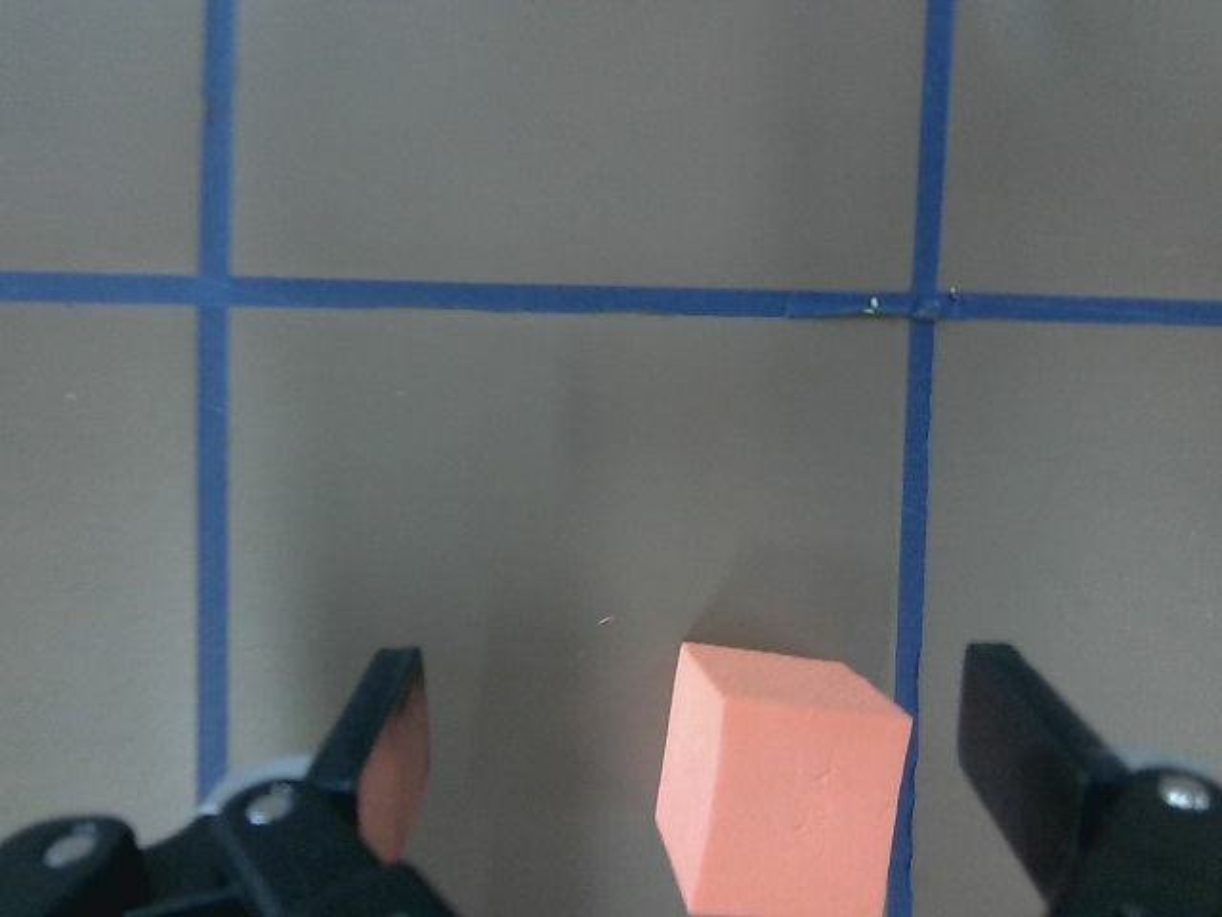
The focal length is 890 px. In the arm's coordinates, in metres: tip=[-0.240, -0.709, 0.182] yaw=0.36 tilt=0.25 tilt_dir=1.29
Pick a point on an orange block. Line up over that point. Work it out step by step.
Orange block: pixel (783, 765)
Where the gripper would land: (601, 563)
Error right in the image ≈ 0.047 m
Error up in the image ≈ -0.054 m
Image right, in the arm's axes = (cos(yaw), sin(yaw)) = (cos(0.36), sin(0.36)) = (0.936, 0.352)
Image up, in the arm's axes = (-sin(yaw), cos(yaw)) = (-0.352, 0.936)
Move = error right × image right + error up × image up = 0.047 × (0.936, 0.352) + (-0.054) × (-0.352, 0.936) = (0.063, -0.034) m
New position = tip + move = (-0.240, -0.709) + (0.063, -0.034) = (-0.177, -0.743) m
Distance to move = √(0.063² + (-0.034)²) = 0.072 m
Lined up already (within 0.02 m)? 0.072 ≥ 0.02, so no
